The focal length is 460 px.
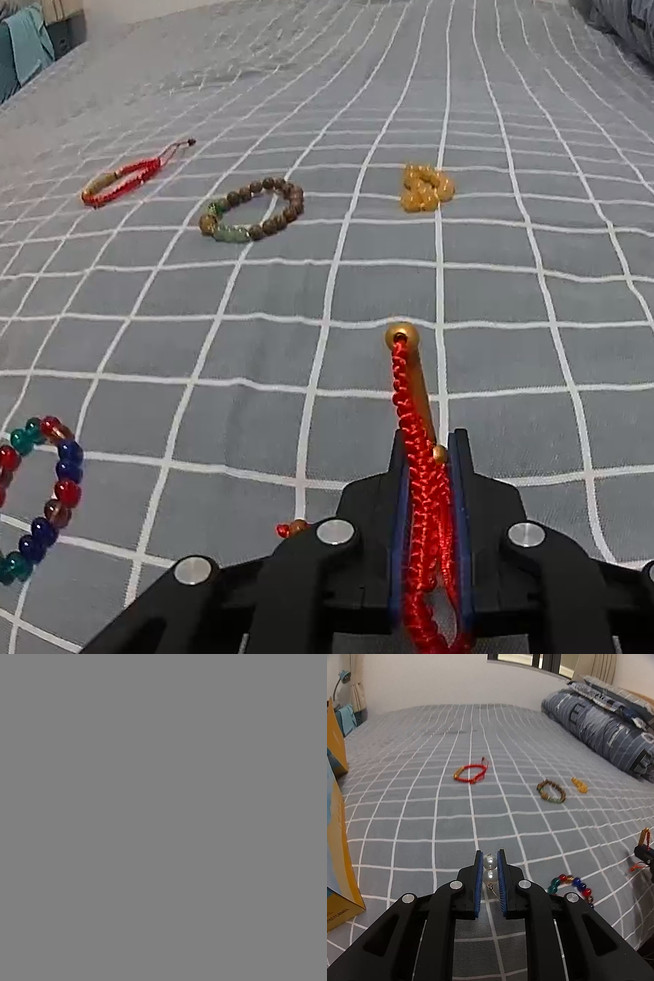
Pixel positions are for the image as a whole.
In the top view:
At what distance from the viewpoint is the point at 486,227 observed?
232 mm

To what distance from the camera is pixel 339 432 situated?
157 millimetres

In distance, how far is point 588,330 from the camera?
0.174 m

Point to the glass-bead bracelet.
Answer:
(29, 503)

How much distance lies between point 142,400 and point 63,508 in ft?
0.183

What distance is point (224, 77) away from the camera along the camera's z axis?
605mm

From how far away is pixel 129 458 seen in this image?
157 millimetres

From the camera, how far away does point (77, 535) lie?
0.439ft

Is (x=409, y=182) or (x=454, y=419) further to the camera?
(x=409, y=182)

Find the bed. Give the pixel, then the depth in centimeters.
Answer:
(571, 294), 19.1 centimeters

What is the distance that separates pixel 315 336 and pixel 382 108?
31.4 cm

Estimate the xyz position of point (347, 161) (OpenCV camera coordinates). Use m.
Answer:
(0.011, -0.117, 0.310)

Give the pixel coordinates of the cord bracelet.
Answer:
(126, 180)

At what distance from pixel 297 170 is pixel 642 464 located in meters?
0.272

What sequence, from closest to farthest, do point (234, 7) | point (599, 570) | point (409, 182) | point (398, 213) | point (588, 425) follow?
point (599, 570), point (588, 425), point (398, 213), point (409, 182), point (234, 7)

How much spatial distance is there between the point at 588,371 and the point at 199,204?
24.6 cm

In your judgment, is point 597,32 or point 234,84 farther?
point 597,32

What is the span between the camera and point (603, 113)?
394 millimetres

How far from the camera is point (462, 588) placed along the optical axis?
62 millimetres

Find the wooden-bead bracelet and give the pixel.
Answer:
[252,212]

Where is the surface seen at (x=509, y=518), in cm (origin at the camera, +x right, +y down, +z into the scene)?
(3.3, 3.7, 7.7)
